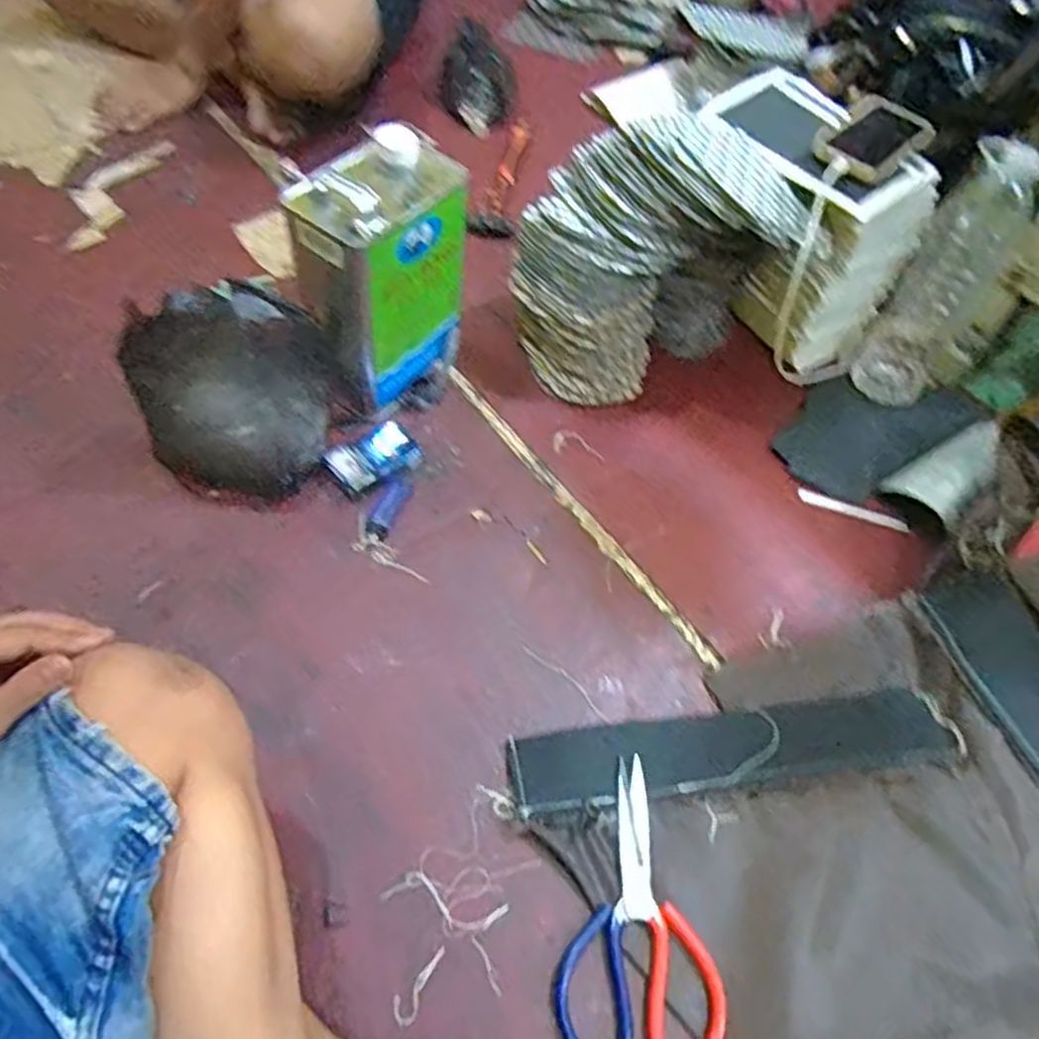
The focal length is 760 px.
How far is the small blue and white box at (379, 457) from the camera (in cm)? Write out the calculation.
Endpoints: (333, 480), (414, 439)
Physical size ≈ 9.8 cm
Size in pixels = √((414 − 333)² + (480 − 439)²) = 91 px
Depth = focal length × physical size ÷ size in pixels = 760 × 9.8 ÷ 91 = 81.8 cm
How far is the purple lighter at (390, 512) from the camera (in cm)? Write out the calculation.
Endpoints: (406, 473), (370, 537)
Physical size ≈ 7.7 cm
Size in pixels = √((406 − 370)² + (537 − 473)²) = 73 px
Depth = focal length × physical size ÷ size in pixels = 760 × 7.7 ÷ 73 = 80.2 cm
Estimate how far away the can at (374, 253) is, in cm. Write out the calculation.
Endpoints: (374, 129), (434, 401)
Physical size ≈ 29.8 cm
Size in pixels = √((434 − 374)² + (401 − 129)²) = 279 px
Depth = focal length × physical size ÷ size in pixels = 760 × 29.8 ÷ 279 = 81.2 cm
